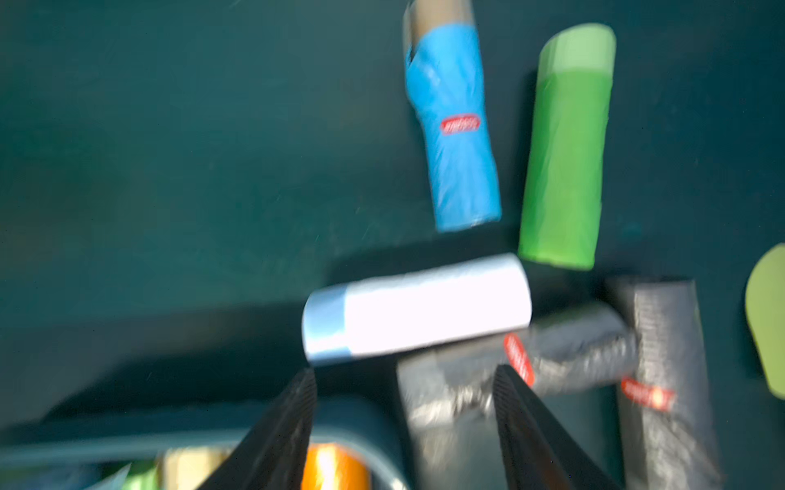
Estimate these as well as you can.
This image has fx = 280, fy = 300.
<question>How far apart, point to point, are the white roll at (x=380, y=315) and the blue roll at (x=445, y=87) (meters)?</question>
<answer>About 0.145 m.</answer>
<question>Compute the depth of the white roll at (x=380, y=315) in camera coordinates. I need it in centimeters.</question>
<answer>About 18.0 cm.</answer>
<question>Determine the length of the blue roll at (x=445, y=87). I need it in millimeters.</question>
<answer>About 124 mm.</answer>
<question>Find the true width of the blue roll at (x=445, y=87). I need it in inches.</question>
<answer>About 1.6 in.</answer>
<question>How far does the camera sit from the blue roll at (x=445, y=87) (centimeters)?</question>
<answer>About 18.0 cm.</answer>
